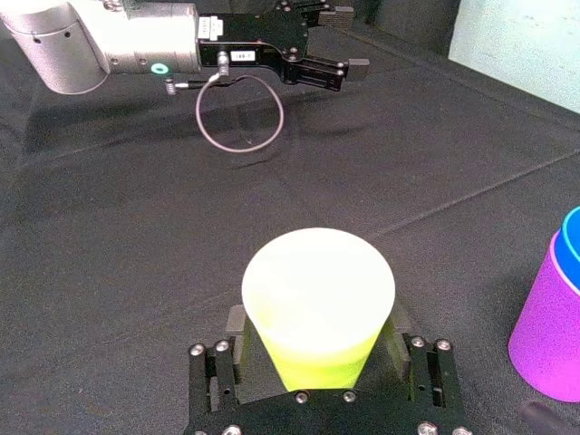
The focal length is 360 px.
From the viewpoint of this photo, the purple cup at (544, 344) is 17.0cm away.
